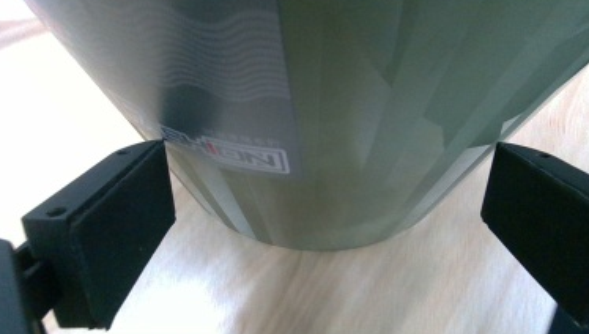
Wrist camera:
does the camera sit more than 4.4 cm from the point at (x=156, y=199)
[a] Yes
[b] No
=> [a] Yes
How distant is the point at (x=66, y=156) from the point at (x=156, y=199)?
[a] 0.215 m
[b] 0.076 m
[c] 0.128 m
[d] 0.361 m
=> [c] 0.128 m
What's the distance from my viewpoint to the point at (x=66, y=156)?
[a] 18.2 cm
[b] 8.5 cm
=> [a] 18.2 cm
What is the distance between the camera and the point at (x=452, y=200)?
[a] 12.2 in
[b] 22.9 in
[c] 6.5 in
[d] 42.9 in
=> [c] 6.5 in
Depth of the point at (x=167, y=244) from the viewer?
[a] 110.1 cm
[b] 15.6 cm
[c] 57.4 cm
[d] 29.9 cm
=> [b] 15.6 cm
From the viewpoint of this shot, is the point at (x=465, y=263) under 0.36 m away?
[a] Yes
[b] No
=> [a] Yes
